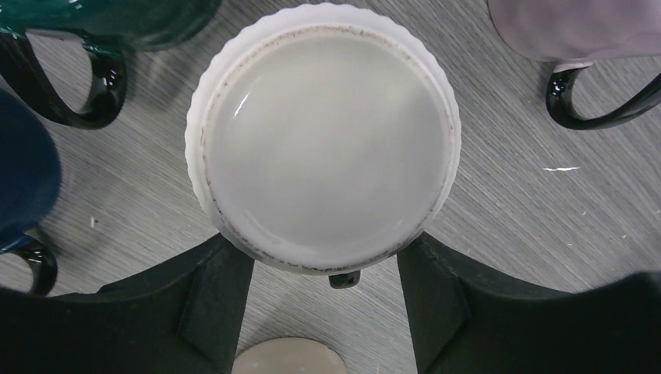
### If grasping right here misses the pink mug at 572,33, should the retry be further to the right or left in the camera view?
Right.

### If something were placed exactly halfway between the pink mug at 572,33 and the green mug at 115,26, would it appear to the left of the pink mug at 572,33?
Yes.

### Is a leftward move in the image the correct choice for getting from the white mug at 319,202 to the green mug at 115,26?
Yes.

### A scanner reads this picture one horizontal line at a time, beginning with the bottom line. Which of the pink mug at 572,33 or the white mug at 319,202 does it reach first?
The white mug.

